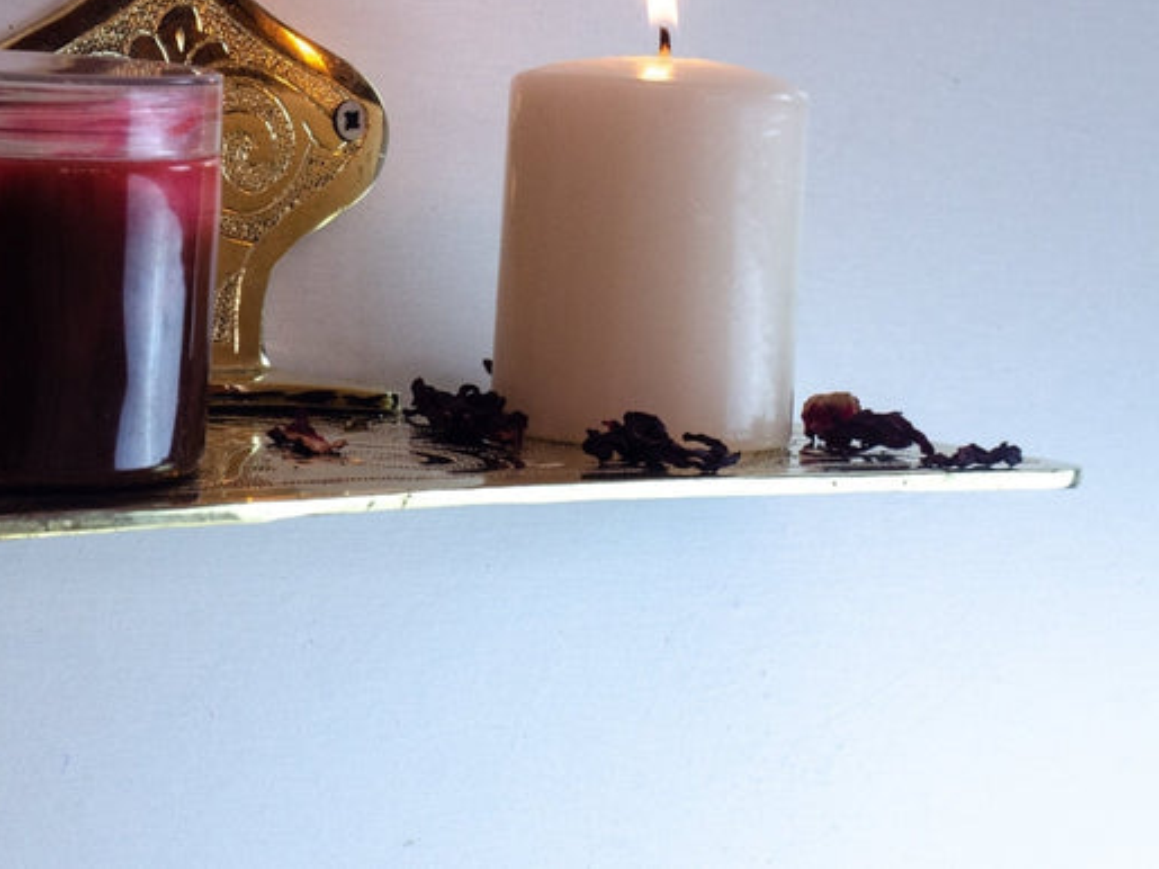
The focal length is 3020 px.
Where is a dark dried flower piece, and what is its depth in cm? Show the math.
Location: (887, 433)
Edges: (804, 415), (1018, 462)
Apparent size = sqrt((1018 - 804)^2 + (462 - 415)^2) = 219 px
Actual size ≈ 4.5 cm
Distance from the camera = focal length * actual size / apparent size = 3020 * 4.5 / 219 = 62.1 cm
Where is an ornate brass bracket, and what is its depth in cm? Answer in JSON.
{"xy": [262, 140], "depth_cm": 62.6}
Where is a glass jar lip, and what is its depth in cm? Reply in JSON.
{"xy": [3, 64], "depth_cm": 54.8}
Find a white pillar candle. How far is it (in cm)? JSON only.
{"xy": [651, 244], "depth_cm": 59.1}
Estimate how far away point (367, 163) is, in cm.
63.5
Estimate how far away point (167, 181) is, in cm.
52.6
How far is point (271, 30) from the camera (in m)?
0.63
